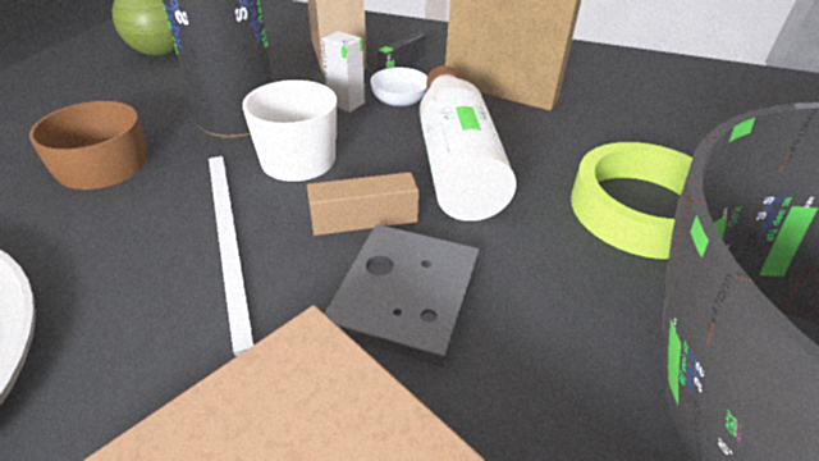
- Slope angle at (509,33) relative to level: 90°
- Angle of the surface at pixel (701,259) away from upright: 6°
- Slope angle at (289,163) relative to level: 84°
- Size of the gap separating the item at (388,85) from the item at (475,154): 8 millimetres
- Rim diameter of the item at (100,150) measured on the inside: 63 millimetres
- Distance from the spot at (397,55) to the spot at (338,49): 100 millimetres
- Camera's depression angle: 42°
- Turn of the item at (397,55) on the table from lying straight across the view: 52°
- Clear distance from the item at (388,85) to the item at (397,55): 16 millimetres
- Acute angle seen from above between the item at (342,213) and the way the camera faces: 76°
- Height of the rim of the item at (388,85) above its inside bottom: 11 millimetres
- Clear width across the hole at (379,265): 16 millimetres
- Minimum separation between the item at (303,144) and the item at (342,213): 39 millimetres
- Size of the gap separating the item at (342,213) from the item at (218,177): 47 millimetres
